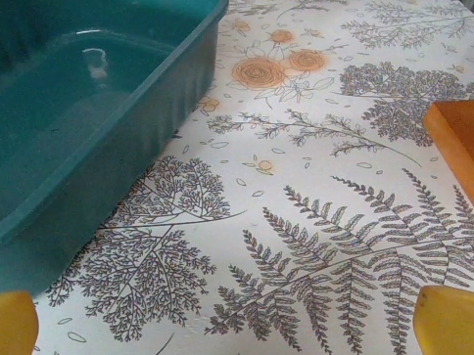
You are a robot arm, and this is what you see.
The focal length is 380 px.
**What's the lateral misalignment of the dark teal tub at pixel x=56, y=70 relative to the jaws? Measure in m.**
left: 0.121 m

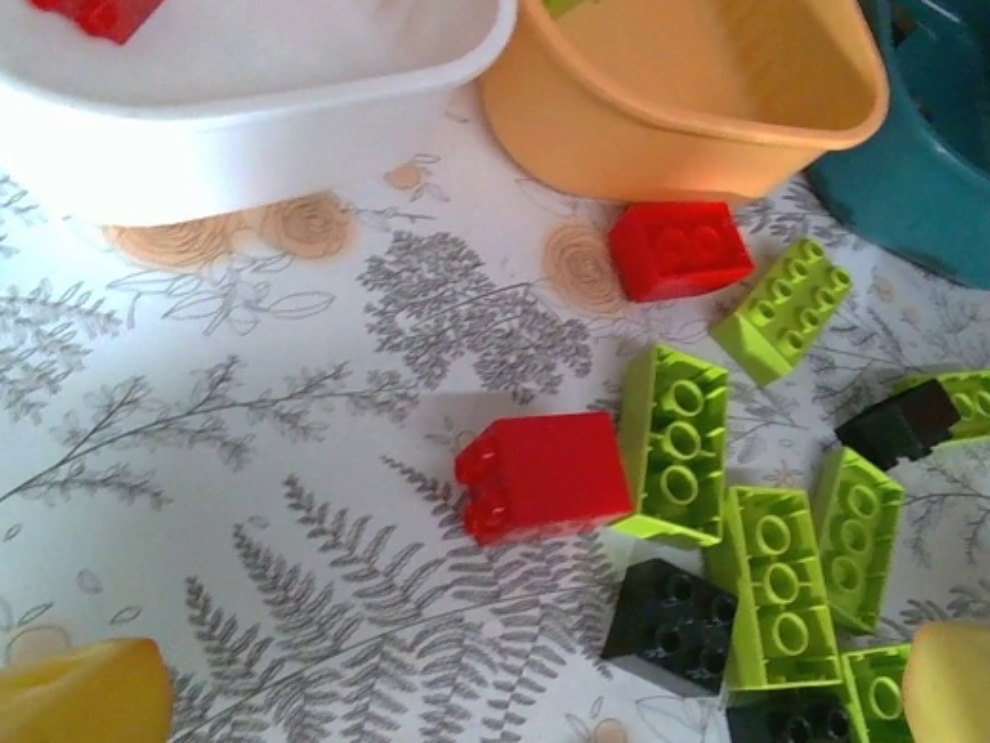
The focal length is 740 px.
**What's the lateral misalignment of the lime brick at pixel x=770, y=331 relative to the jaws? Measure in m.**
right: 0.093 m

